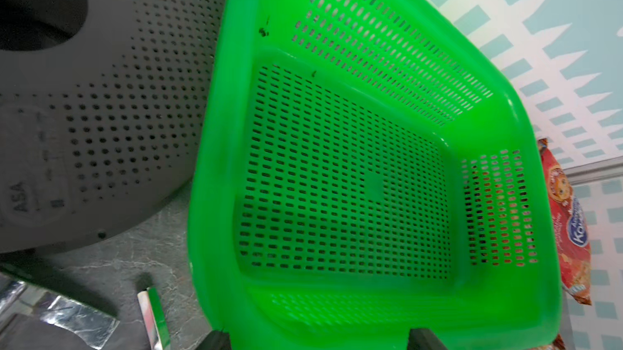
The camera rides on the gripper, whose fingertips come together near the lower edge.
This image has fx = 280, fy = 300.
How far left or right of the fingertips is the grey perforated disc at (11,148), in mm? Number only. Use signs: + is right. -114
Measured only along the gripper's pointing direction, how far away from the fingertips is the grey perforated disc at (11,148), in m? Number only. 0.037
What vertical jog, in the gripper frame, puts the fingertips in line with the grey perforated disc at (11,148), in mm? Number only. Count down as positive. -54
